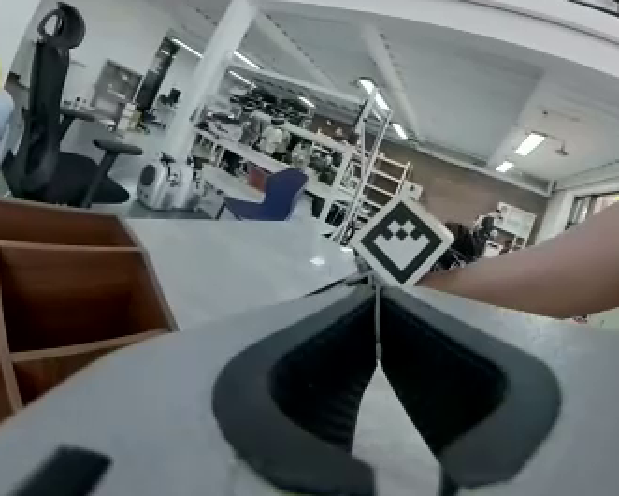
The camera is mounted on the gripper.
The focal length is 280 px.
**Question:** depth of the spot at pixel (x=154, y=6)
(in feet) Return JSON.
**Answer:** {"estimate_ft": 12.4}

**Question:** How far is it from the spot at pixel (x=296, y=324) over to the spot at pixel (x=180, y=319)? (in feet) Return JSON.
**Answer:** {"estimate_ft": 1.3}

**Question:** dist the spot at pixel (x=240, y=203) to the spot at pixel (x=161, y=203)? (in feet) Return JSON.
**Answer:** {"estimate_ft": 2.6}

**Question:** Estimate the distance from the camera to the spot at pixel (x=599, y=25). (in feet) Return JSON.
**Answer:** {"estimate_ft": 3.0}

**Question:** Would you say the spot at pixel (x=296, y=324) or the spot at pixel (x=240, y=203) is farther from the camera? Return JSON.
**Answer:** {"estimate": "spot at pixel (x=240, y=203)"}

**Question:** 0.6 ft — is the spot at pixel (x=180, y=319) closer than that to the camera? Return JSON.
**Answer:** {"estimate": false}

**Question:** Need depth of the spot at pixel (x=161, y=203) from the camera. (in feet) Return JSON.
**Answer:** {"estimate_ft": 8.3}

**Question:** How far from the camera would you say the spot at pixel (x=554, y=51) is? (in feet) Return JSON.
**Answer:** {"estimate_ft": 3.9}

